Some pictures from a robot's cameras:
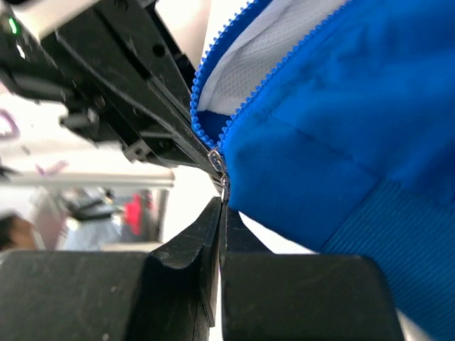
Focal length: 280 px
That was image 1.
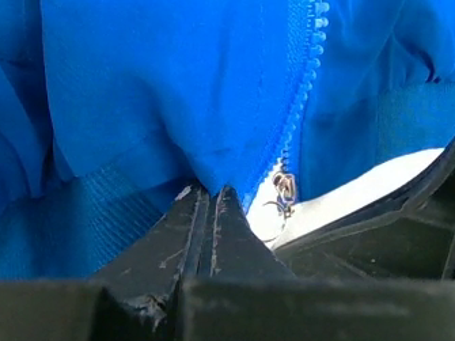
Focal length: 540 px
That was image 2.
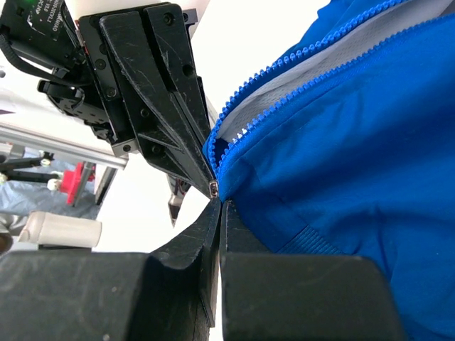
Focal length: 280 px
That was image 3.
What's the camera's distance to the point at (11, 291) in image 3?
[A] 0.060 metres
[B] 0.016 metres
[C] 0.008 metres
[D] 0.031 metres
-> D
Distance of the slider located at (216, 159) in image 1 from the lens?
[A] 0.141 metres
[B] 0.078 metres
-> A
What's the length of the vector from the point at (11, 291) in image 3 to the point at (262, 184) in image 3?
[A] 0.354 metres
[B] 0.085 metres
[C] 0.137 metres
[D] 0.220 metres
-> C
